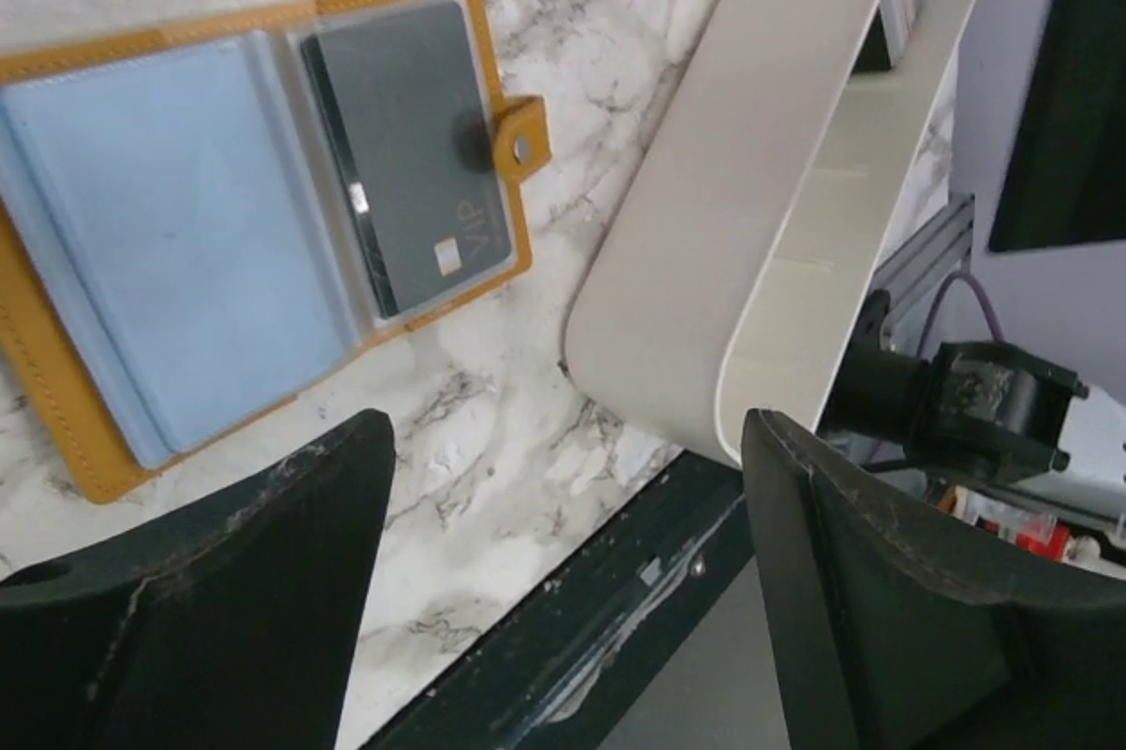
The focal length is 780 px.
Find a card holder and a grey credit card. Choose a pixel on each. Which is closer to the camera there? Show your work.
Card holder: at (137, 164), depth ~ 17.9 cm
Grey credit card: at (391, 67), depth ~ 22.5 cm
Depths: 17.9 < 22.5
Closer to the camera: card holder
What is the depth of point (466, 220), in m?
0.26
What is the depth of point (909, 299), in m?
0.68
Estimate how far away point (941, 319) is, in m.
0.76
